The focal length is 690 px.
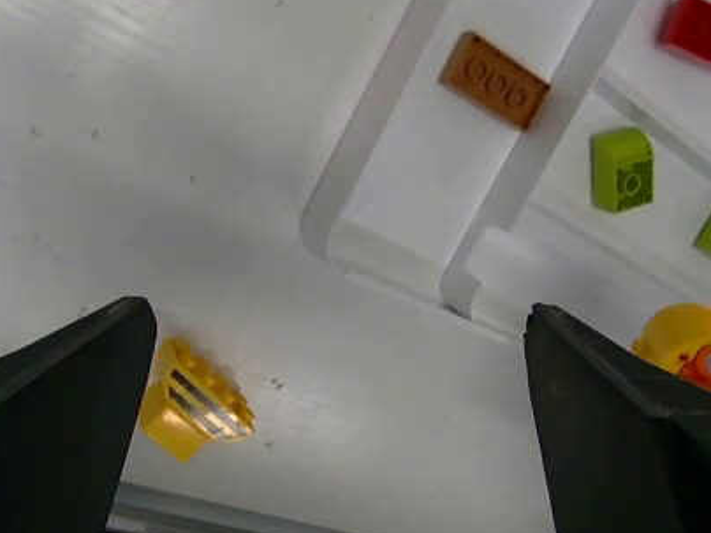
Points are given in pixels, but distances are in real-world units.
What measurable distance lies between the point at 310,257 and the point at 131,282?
9.8 cm

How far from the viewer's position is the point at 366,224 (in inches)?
15.59

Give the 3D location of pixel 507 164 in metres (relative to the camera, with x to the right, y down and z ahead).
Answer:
(0.092, -0.062, 0.415)

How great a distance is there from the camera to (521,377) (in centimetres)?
48.2

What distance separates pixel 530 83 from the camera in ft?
1.307

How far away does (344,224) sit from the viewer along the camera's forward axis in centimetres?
39.0

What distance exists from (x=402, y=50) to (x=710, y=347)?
21.3cm

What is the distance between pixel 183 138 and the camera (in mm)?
343

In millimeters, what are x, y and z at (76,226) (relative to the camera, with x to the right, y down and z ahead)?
(-137, -20, 338)

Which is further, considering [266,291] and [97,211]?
[266,291]

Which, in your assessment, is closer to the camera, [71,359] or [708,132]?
[71,359]

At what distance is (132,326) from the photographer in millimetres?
138

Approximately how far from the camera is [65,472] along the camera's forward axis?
109 millimetres

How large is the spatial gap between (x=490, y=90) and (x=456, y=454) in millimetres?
248

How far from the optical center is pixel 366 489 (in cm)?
46.1

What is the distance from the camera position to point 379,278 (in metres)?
0.411

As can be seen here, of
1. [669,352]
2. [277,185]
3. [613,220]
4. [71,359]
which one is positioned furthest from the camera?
[613,220]

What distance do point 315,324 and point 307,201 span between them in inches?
2.95

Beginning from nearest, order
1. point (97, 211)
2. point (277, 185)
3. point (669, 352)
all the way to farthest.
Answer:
point (669, 352), point (97, 211), point (277, 185)

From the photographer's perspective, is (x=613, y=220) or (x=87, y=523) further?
(x=613, y=220)

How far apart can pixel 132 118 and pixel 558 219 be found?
0.267 metres

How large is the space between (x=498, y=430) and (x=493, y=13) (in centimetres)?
27.9

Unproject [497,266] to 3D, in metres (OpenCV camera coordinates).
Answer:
(0.090, 0.000, 0.438)
